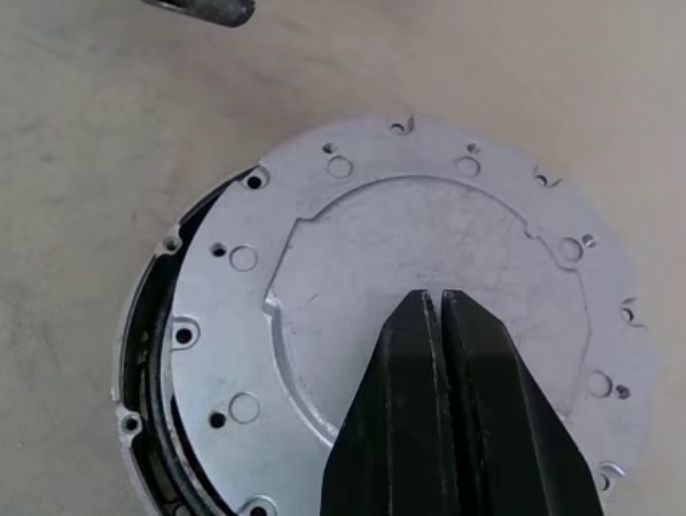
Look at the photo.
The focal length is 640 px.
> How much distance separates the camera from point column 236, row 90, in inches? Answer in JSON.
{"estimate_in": 6.7}
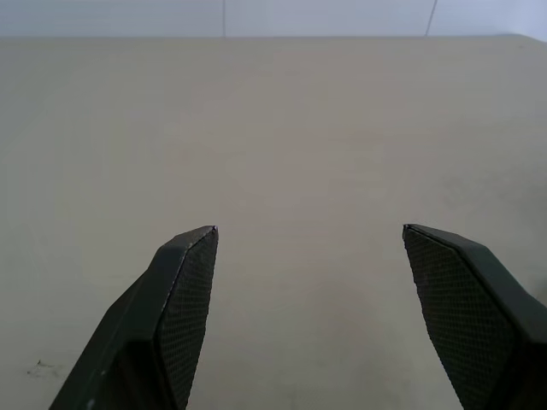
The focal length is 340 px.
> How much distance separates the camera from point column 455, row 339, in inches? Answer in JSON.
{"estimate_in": 2.9}
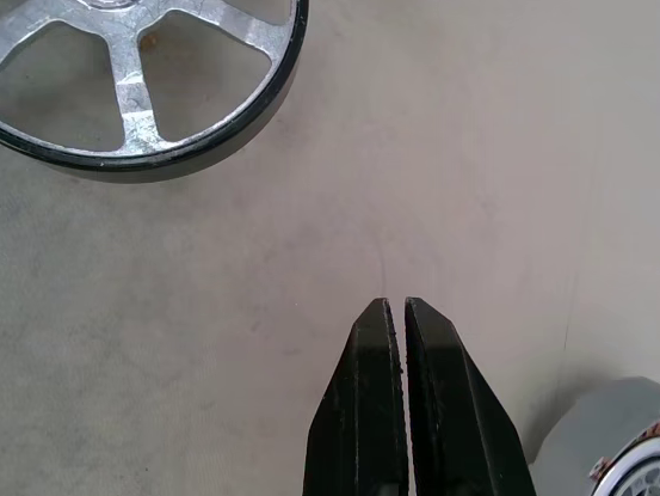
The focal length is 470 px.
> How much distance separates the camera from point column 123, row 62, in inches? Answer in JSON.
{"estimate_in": 4.2}
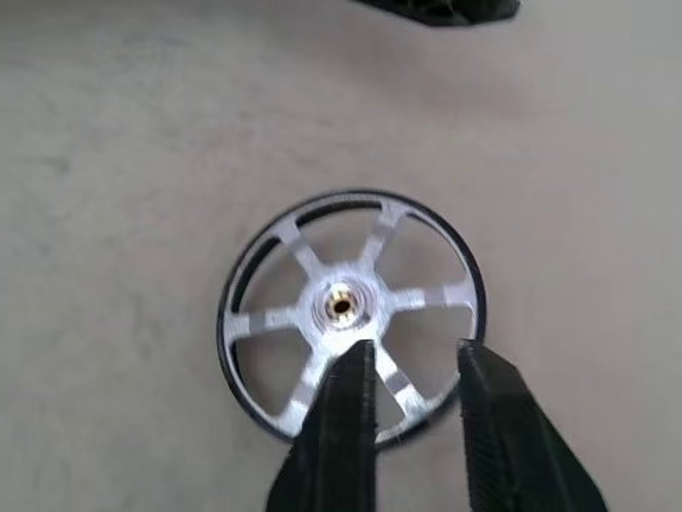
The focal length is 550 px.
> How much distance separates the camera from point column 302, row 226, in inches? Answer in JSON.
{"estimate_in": 7.2}
